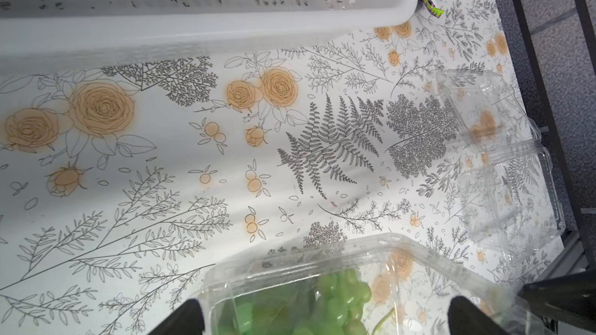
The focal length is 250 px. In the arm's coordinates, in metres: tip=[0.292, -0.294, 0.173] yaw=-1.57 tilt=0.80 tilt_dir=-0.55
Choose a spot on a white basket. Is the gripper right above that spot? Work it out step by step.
White basket: pixel (84, 9)
Going straight down, the gripper lands at: (242, 255)
Offset right in the picture ~ -0.130 m
Offset up in the picture ~ 0.178 m
Picture right, in the arm's axes = (cos(yaw), sin(yaw)) = (cos(-1.57), sin(-1.57)) = (0.001, -1.000)
Picture up, in the arm's axes = (-sin(yaw), cos(yaw)) = (1.000, 0.001)
Move = offset right * picture right + offset up * picture up = -0.130 * (0.001, -1.000) + 0.178 * (1.000, 0.001) = (0.178, 0.130) m
Goal = tip + move = (0.292, -0.294) + (0.178, 0.130) = (0.470, -0.164) m
Length of the move = sqrt(0.178**2 + 0.130**2) = 0.220 m
Lined up (within 0.02 m)? 0.220 >= 0.02, so no
